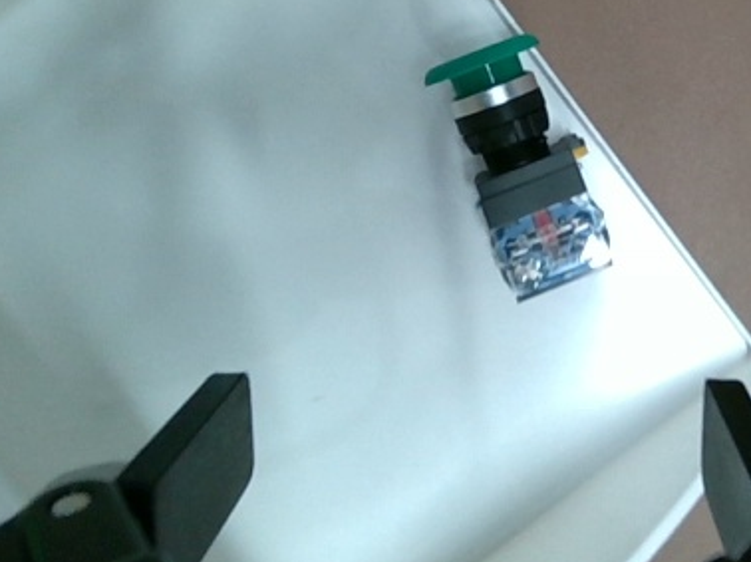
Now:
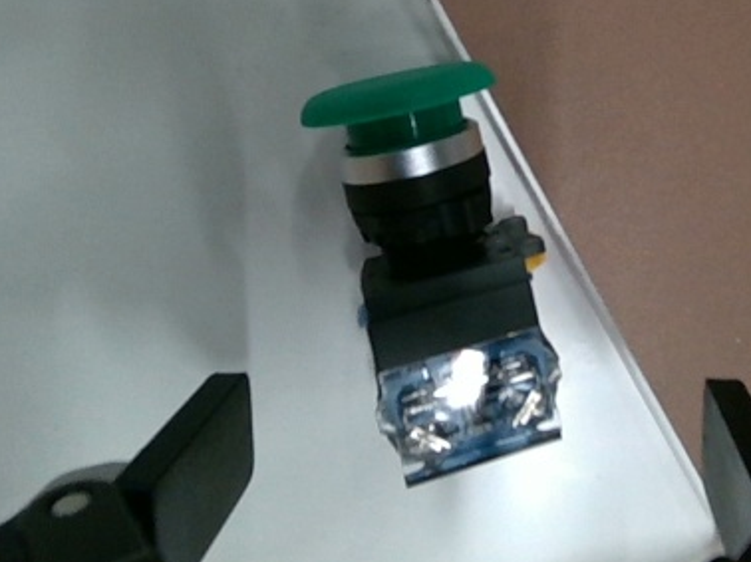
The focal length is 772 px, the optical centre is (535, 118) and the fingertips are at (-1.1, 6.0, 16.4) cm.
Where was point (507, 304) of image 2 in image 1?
[565, 181]
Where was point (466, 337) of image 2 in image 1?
[542, 203]
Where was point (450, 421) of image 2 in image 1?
[539, 258]
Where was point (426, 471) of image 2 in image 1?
[528, 291]
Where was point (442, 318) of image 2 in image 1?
[525, 193]
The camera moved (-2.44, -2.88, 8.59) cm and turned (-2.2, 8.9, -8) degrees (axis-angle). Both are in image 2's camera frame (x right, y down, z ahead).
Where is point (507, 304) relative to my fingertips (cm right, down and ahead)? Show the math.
In image 1: (565, 181)
Lens distortion: small
Without the rotation = (565, 181) rotated by (2.2, -8.9, 8) degrees = (438, 147)
Parallax in y = 147 − 304 = -157 px
Pixels from centre = 147 − 118 = 29 px
Depth = (focal length × move down − pixels from centre × move ahead) / parallax = (772 × (-2.88) − 29 × 8.59) / (-157) = (-2223.36 − 249.11) / (-157) = -2472.47 / (-157) = 15.7 cm
Right of the camera = (x − centre x) × depth / focal length = (507 − 535) × 15.7 / 772 = -0.6 cm
Down from the camera = (y − centre y) × depth / focal length = (304 − 118) × 15.7 / 772 = 3.8 cm
From the fingertips = (right, down, depth) − fingertips = (-0.6, 3.8, 15.7) − (-1.1, 6.0, 16.4) = (0.5, -2.2, -0.7) cm
Would closing now pinch that exact spot? no
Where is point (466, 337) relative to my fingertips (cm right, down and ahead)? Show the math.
In image 1: (542, 203)
Lens distortion: small
Without the rotation = (542, 203) rotated by (2.2, -8.9, 8) degrees = (412, 166)
Parallax in y = 166 − 337 = -171 px
Pixels from centre = 166 − 118 = 48 px
Depth = (focal length × move down − pixels from centre × move ahead) / parallax = (772 × (-2.88) − 48 × 8.59) / (-171) = (-2223.36 − 412.32) / (-171) = -2635.68 / (-171) = 15.4 cm
Right of the camera = (x − centre x) × depth / focal length = (466 − 535) × 15.4 / 772 = -1.4 cm
Down from the camera = (y − centre y) × depth / focal length = (337 − 118) × 15.4 / 772 = 4.4 cm
From the fingertips = (right, down, depth) − fingertips = (-1.4, 4.4, 15.4) − (-1.1, 6.0, 16.4) = (-0.3, -1.6, -1.0) cm
Would closing now pinch that exact spot? maybe
